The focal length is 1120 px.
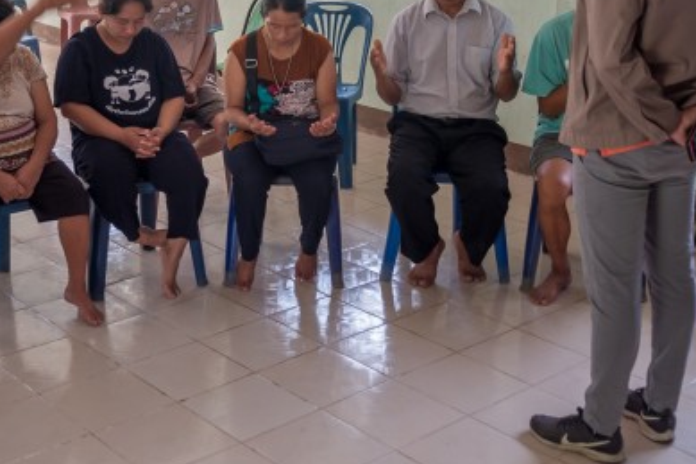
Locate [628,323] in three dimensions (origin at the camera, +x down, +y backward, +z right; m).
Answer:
(0.22, -2.85, 0.67)

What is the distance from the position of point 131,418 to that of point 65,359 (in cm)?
43

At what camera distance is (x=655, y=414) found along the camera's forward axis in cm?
310

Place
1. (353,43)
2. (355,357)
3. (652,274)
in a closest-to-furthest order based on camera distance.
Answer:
(652,274), (355,357), (353,43)

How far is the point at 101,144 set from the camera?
3721 millimetres

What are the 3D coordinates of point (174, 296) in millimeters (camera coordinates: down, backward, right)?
(223, -3869, -599)

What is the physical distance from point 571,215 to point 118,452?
254 centimetres

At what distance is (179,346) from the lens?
3510 mm

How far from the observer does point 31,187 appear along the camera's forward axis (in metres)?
3.50

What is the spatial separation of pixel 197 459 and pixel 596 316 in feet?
3.48

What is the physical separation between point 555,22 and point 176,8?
5.01 ft

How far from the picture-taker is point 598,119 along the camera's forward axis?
270cm

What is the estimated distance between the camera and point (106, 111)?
12.4ft

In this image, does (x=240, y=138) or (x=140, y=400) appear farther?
(x=240, y=138)

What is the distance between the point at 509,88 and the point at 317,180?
73 cm

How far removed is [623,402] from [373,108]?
3309 millimetres

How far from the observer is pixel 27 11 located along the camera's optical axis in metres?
2.17

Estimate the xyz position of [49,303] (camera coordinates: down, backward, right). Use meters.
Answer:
(0.25, -3.79, -1.02)

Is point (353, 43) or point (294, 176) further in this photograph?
point (353, 43)

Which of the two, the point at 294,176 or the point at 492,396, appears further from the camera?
the point at 294,176

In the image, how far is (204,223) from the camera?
15.2 feet

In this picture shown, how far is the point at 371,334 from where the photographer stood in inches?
144

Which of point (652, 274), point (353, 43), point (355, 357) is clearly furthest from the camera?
point (353, 43)
